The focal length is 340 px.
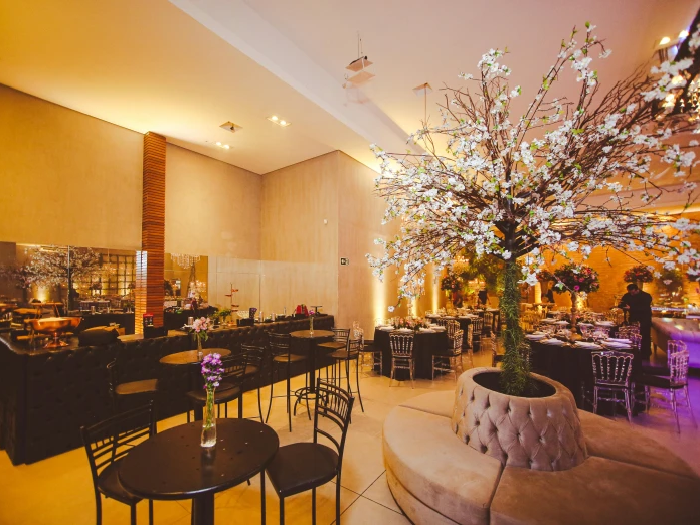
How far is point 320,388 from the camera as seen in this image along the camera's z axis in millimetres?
2986

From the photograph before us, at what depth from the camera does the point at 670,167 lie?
75.2 inches

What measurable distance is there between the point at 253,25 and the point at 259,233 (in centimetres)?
545

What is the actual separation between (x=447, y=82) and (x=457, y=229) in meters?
4.45

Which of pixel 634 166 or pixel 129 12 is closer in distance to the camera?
pixel 634 166

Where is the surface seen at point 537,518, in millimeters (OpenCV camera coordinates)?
(1069, 1458, 1928)

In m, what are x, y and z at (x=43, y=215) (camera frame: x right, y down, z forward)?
(-5.00, -0.77, 5.56)

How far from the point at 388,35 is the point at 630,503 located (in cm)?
556

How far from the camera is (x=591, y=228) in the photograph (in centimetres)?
225

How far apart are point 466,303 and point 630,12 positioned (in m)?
10.5

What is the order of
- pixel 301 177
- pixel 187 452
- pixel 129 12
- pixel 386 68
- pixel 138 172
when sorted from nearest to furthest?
1. pixel 187 452
2. pixel 129 12
3. pixel 386 68
4. pixel 138 172
5. pixel 301 177

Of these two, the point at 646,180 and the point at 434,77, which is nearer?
the point at 646,180

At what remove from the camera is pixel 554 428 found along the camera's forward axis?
7.93 ft

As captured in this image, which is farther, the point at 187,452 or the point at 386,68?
the point at 386,68

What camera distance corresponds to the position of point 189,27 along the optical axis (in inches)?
151

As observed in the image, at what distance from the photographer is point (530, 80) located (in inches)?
229

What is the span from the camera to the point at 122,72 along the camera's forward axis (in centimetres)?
471

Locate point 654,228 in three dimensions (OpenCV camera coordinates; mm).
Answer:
(1924, -214, 2135)

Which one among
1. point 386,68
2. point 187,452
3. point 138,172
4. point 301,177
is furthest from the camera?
point 301,177

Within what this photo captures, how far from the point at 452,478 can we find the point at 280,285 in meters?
6.84

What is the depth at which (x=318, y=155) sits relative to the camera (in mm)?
7979

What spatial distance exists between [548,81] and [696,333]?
730 cm

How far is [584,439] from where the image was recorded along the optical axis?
106 inches
